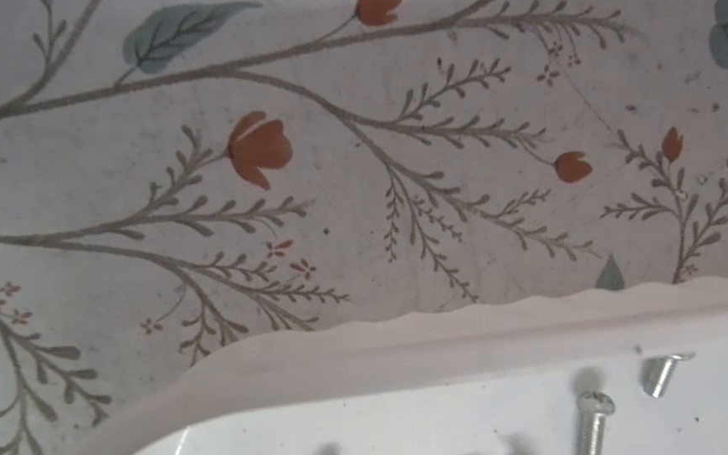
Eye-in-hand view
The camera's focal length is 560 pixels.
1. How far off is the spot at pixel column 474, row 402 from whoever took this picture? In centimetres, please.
14.8
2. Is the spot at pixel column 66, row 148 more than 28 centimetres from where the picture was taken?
No.
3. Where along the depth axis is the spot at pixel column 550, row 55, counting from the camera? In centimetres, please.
15.1
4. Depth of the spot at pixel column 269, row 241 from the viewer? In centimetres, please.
14.6
